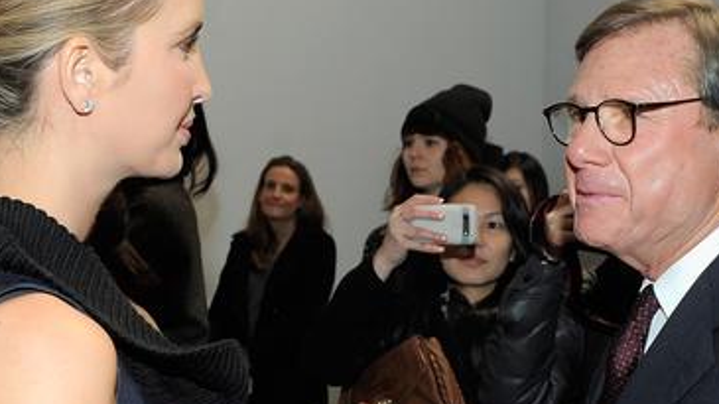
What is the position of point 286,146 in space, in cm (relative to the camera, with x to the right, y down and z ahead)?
(-32, -24, 589)

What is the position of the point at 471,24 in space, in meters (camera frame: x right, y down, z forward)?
(0.56, -0.88, 6.63)

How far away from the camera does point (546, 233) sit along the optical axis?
280 centimetres

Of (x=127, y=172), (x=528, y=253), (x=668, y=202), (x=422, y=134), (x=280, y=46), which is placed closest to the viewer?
(x=127, y=172)

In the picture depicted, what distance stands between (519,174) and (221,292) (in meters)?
1.60

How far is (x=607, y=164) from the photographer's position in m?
1.85

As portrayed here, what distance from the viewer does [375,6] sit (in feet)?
20.3

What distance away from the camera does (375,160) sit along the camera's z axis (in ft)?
20.3

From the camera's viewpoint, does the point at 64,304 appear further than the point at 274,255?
No

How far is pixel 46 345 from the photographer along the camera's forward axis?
1.08 meters

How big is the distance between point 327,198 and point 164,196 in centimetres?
315

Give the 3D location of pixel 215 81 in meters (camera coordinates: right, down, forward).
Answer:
(-0.61, -0.51, 5.63)

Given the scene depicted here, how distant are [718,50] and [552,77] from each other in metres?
5.11

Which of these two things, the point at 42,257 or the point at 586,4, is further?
the point at 586,4

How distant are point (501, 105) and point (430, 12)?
2.20ft

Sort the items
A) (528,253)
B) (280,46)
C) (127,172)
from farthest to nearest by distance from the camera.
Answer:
1. (280,46)
2. (528,253)
3. (127,172)

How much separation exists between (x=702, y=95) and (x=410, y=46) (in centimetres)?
459

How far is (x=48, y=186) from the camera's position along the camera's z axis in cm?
130

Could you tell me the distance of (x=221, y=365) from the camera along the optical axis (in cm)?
129

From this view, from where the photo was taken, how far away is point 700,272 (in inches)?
69.6

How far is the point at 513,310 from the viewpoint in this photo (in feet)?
9.20

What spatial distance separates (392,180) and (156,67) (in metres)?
3.46
